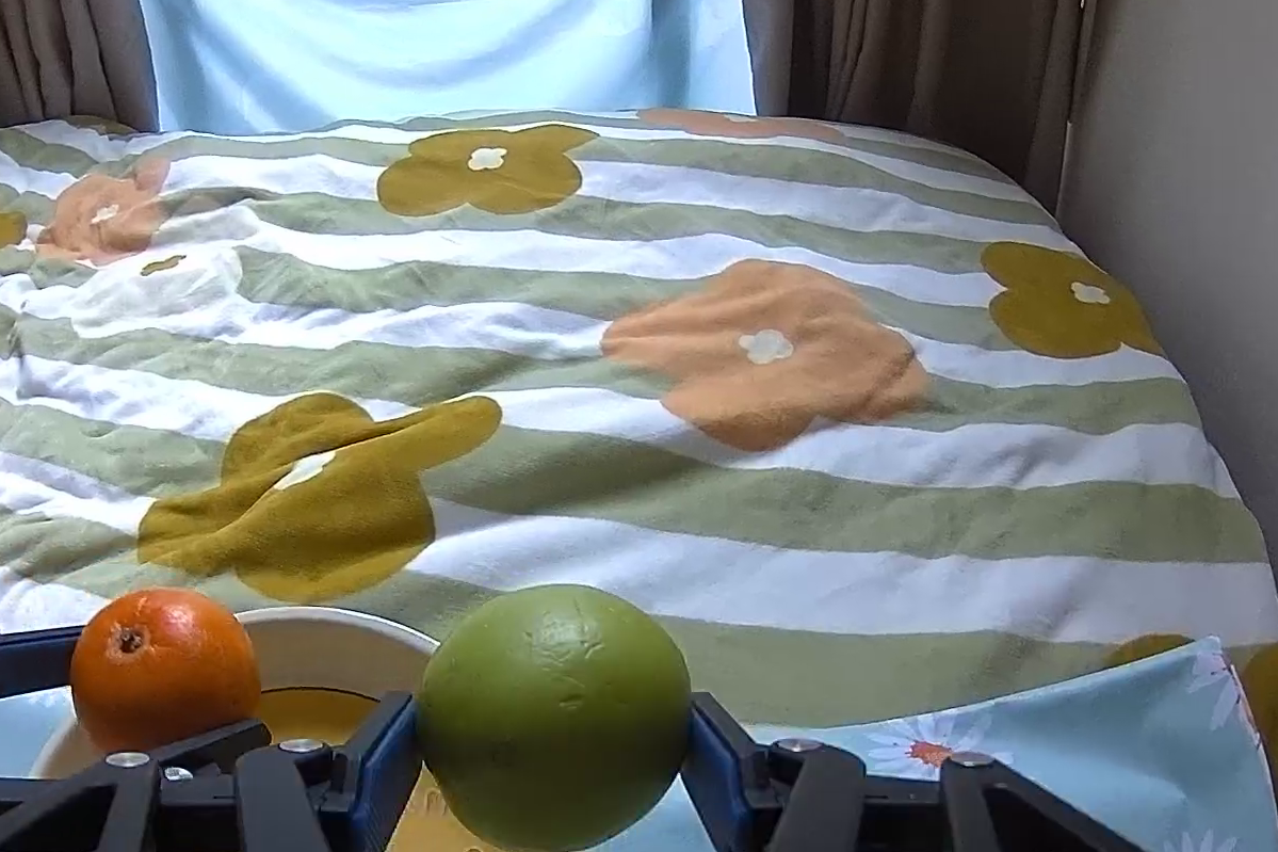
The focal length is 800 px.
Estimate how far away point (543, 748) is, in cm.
11.7
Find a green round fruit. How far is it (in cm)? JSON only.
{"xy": [552, 719], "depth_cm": 11.7}
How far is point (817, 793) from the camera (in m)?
0.085
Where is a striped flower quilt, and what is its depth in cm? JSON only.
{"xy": [534, 346], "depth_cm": 70.9}
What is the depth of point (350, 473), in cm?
58.9
